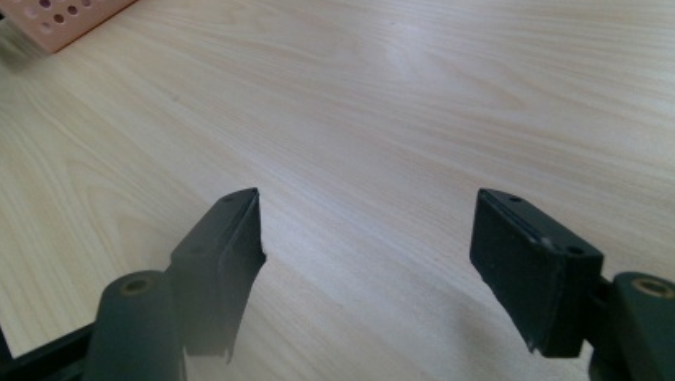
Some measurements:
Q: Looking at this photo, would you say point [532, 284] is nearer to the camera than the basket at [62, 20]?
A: yep
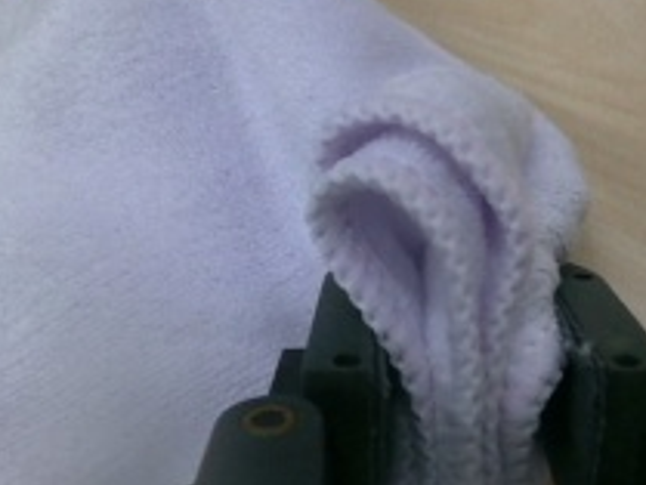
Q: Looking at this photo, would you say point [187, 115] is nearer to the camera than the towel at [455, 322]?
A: nope
